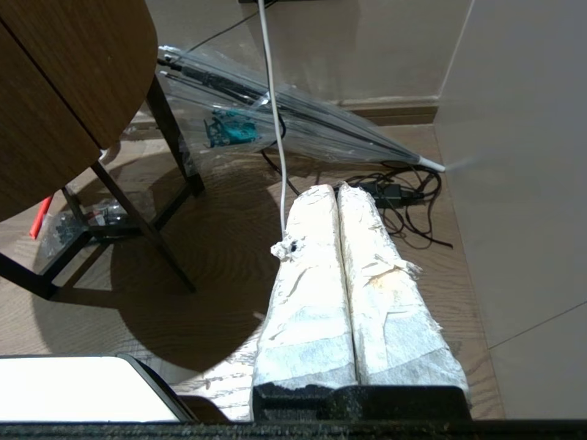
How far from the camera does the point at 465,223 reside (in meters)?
0.71

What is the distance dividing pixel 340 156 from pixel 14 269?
24.32 inches

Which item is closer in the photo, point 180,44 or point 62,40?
point 62,40

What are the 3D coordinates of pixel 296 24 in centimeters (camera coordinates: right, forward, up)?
(0.5, 65.9, 32.9)

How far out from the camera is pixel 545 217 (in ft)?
1.38

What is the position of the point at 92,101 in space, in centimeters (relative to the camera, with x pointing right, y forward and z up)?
(-17.1, 33.6, 10.1)

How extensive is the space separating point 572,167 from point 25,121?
0.47m

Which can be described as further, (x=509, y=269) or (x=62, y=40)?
(x=509, y=269)

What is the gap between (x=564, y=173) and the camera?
0.38 metres

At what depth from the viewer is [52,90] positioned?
30.0 cm

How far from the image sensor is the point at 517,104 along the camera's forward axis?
0.46 meters

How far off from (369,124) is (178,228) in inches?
18.06

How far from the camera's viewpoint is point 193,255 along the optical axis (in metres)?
0.82

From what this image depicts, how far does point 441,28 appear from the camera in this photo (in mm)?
643

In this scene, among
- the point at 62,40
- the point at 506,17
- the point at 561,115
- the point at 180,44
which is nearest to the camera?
the point at 62,40

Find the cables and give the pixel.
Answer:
[409,201]

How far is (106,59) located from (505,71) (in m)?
0.46

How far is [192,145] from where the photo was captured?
2.435 ft
